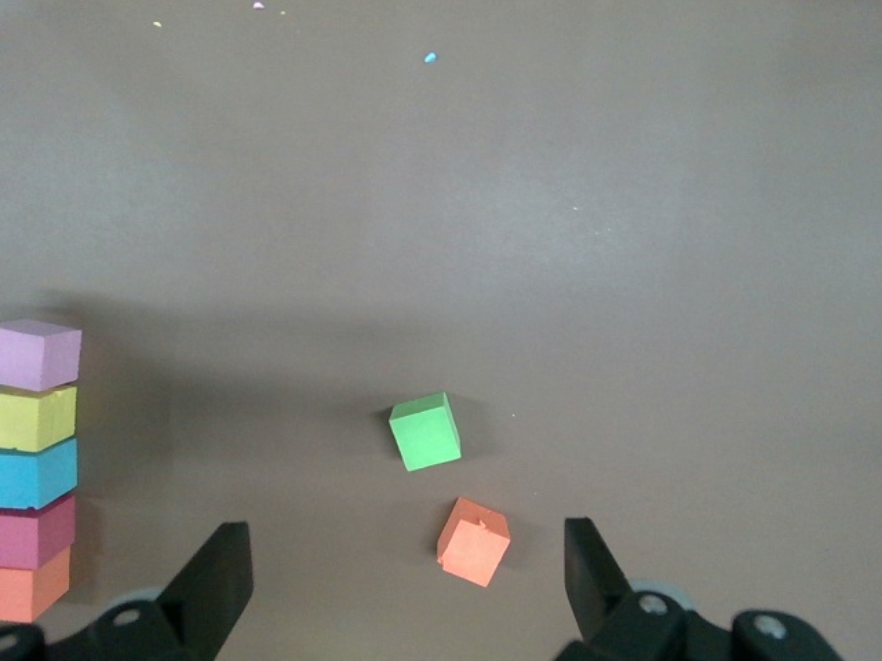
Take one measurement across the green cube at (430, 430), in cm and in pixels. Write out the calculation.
Physical size ≈ 6.3 cm
Edges: (396, 440), (454, 424)
Size in pixels = sqrt((454 - 396)^2 + (440 - 424)^2) = 60 px
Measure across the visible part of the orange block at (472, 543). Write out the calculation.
Physical size ≈ 7.7 cm
Edges: (457, 575), (488, 510)
Size in pixels = sqrt((488 - 457)^2 + (575 - 510)^2) = 72 px
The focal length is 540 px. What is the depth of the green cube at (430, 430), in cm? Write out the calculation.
Distance from the camera = focal length * physical size / size in pixels = 540 * 6.3 / 60 = 56.7 cm
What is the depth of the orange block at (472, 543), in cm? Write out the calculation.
Distance from the camera = focal length * physical size / size in pixels = 540 * 7.7 / 72 = 57.8 cm
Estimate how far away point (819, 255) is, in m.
0.59
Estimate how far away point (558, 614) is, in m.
0.65
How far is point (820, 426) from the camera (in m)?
0.61
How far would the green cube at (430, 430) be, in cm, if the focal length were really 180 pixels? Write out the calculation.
Distance from the camera = focal length * physical size / size in pixels = 180 * 6.3 / 60 = 18.9 cm
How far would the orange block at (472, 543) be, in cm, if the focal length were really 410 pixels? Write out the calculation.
Distance from the camera = focal length * physical size / size in pixels = 410 * 7.7 / 72 = 43.8 cm
